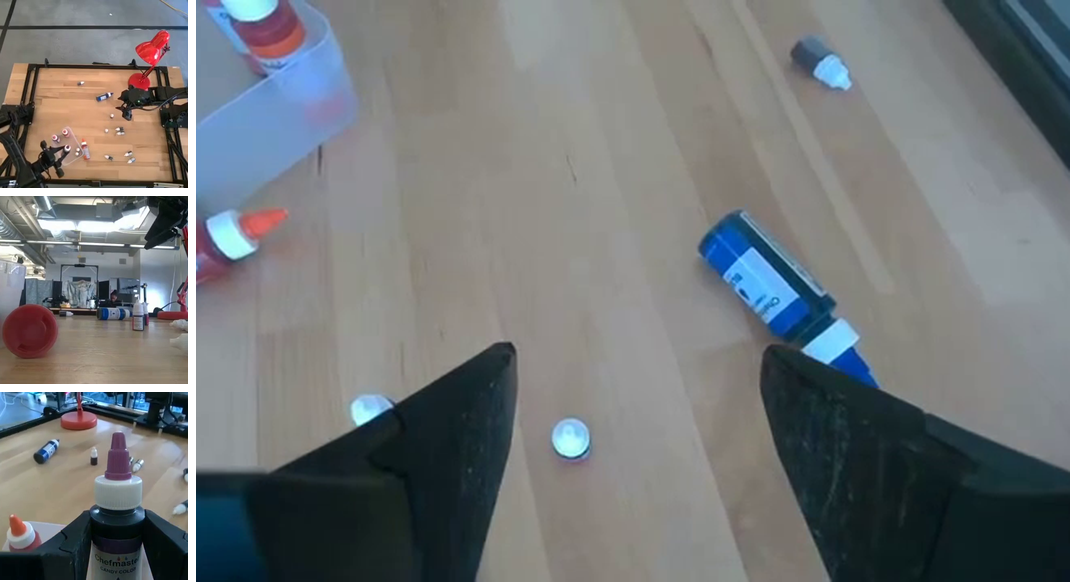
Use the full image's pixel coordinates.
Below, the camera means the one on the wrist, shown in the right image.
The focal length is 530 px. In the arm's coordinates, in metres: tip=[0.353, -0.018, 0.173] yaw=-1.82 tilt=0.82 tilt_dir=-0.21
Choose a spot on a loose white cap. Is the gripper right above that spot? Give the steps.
Loose white cap: pixel (571, 436)
Spot straight below the gripper: (618, 484)
Offset right in the image ≈ -0.023 m
Offset up in the image ≈ 0.018 m
Image right, in the arm's axes = (cos(yaw), sin(yaw)) = (cos(-1.82), sin(-1.82)) = (-0.247, -0.969)
Image up, in the arm's axes = (-sin(yaw), cos(yaw)) = (0.969, -0.247)
Move = offset right × image right + offset up × image up = -0.023 × (-0.247, -0.969) + 0.018 × (0.969, -0.247) = (0.023, 0.018) m
Goal = tip + move = (0.353, -0.018) + (0.023, 0.018) = (0.376, 0.000) m
Length of the move = √(0.023² + 0.018²) = 0.029 m
Lined up (within 0.02 m)? 0.029 ≥ 0.02, so no
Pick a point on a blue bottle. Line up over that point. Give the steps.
Blue bottle: pixel (771, 295)
Spot straight below the gripper: (618, 484)
Offset right in the image ≈ 0.082 m
Offset up in the image ≈ 0.092 m
Image right, in the arm's axes = (cos(yaw), sin(yaw)) = (cos(-1.82), sin(-1.82)) = (-0.247, -0.969)
Image up, in the arm's axes = (-sin(yaw), cos(yaw)) = (0.969, -0.247)
Move = offset right × image right + offset up × image up = 0.082 × (-0.247, -0.969) + 0.092 × (0.969, -0.247) = (0.069, -0.102) m
Goal = tip + move = (0.353, -0.018) + (0.069, -0.102) = (0.422, -0.120) m
Length of the move = √(0.069² + (-0.102)²) = 0.123 m
Already lined up (within 0.02 m)? 0.123 ≥ 0.02, so no
